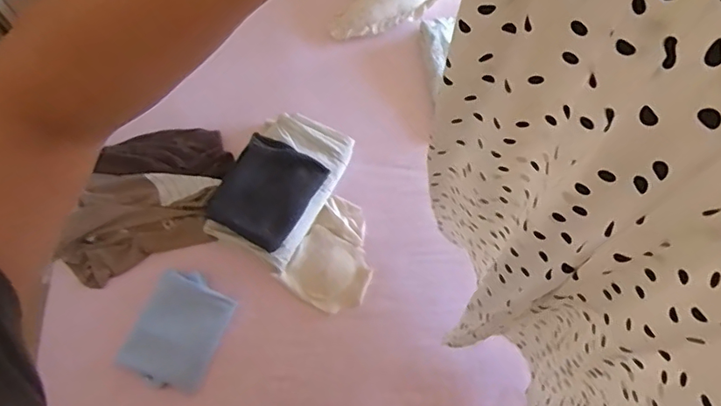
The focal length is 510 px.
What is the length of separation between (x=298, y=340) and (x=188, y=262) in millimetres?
277

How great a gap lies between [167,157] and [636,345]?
985 millimetres

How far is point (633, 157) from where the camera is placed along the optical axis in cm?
31.3

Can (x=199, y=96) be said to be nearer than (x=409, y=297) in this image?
No

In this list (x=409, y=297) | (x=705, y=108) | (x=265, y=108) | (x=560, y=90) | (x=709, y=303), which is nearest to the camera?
(x=705, y=108)

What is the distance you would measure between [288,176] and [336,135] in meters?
0.159

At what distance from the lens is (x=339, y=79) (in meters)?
1.260

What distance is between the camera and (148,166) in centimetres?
111.7

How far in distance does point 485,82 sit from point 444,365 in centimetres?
66.4

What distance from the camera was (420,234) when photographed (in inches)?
42.40

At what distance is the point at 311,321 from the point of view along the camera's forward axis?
1009 mm

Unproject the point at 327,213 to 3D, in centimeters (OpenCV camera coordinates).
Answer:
(-7.0, 2.3, 108.7)

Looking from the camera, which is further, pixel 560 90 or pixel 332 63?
pixel 332 63

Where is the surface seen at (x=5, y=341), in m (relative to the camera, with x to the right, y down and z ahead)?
(-0.173, 0.068, 0.248)

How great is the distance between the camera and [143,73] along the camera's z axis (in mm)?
266

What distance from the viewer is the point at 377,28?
4.200ft

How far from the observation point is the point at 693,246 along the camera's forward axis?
0.342 metres

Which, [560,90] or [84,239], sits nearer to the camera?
[560,90]

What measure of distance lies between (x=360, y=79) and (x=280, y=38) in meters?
0.217

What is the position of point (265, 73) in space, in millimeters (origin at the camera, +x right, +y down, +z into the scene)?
(-224, -307, 1201)

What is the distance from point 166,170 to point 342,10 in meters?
0.586

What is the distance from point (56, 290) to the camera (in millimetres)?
1035

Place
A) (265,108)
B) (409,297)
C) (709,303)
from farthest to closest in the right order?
(265,108) > (409,297) > (709,303)
